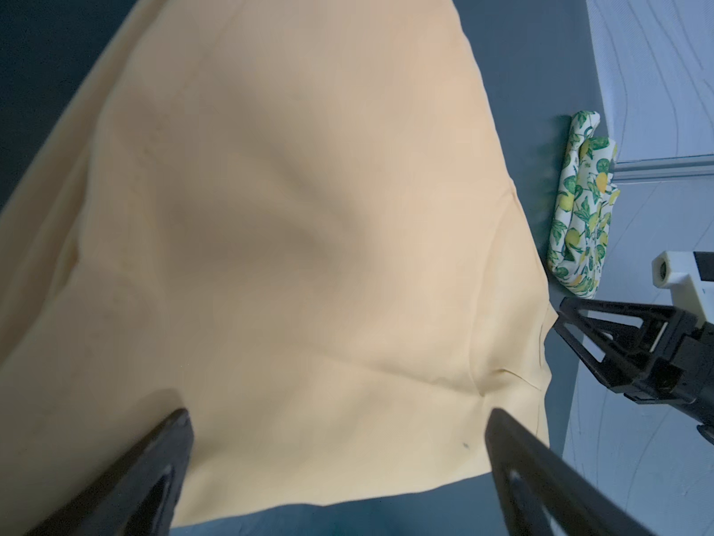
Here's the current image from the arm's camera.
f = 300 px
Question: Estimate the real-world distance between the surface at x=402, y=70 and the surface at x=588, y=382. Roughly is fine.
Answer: 654 mm

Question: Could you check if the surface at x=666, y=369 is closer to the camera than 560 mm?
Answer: yes

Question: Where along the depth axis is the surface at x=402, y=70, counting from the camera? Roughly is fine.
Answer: 139 mm

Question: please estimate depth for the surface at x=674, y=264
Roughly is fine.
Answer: 308 mm

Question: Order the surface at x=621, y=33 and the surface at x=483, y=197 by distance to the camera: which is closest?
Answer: the surface at x=483, y=197

